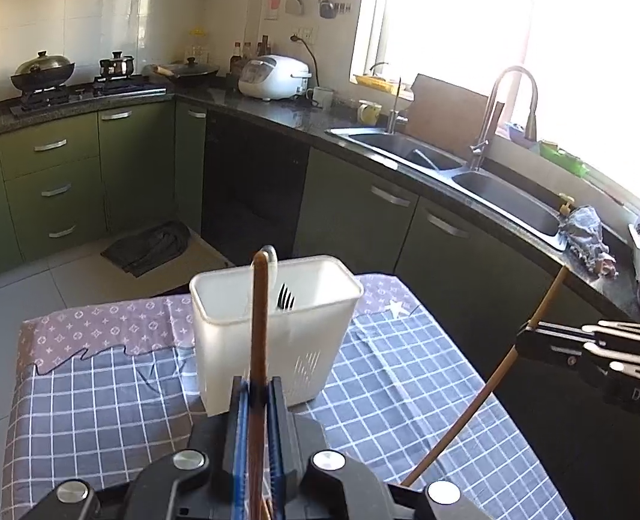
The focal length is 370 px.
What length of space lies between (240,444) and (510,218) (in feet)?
3.046

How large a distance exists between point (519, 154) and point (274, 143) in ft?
2.954

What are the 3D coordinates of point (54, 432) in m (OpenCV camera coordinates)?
(-0.268, 0.174, 0.275)

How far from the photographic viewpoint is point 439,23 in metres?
1.297

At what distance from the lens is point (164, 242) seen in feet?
5.921

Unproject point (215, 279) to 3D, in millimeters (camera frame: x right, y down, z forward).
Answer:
(-88, 16, 303)

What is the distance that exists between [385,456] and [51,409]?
0.369 metres

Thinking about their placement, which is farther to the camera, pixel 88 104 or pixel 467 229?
pixel 88 104

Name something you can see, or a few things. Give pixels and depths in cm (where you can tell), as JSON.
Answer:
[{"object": "white utensil holder", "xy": [277, 326]}, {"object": "fork", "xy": [286, 297], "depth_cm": 30.9}, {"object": "grey checked tablecloth", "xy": [114, 416], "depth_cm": 31.6}]

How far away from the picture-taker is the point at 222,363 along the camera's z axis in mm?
283

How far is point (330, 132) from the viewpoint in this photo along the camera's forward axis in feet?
3.810

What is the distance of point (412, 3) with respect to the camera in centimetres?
133.8

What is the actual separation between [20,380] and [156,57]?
2.113 meters

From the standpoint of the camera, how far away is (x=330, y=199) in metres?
1.151

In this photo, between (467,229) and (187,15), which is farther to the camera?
(187,15)

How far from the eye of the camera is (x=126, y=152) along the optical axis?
150.8 cm

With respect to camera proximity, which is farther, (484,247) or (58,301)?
(58,301)

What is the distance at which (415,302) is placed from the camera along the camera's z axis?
603mm
